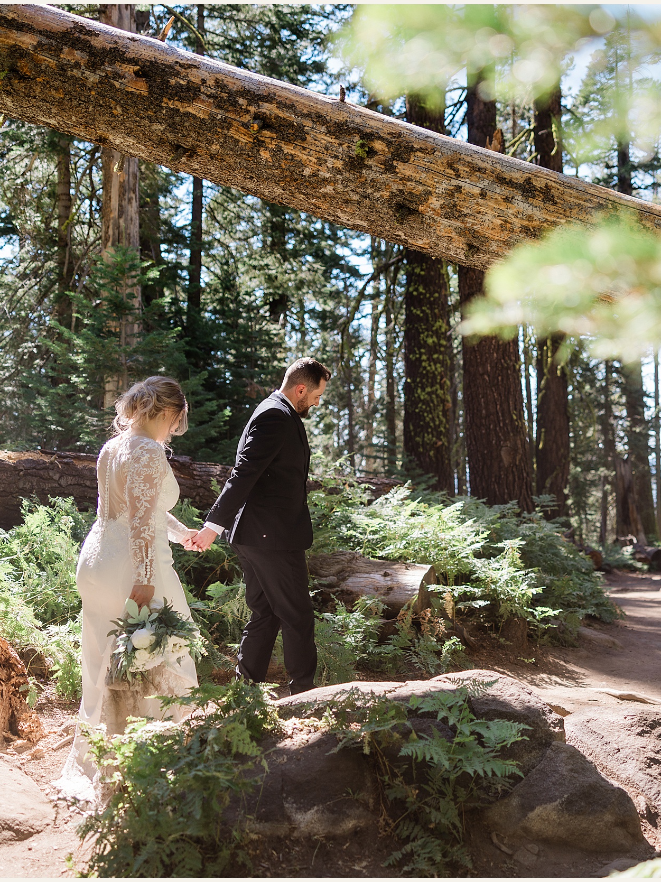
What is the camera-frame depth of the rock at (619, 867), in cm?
327.9
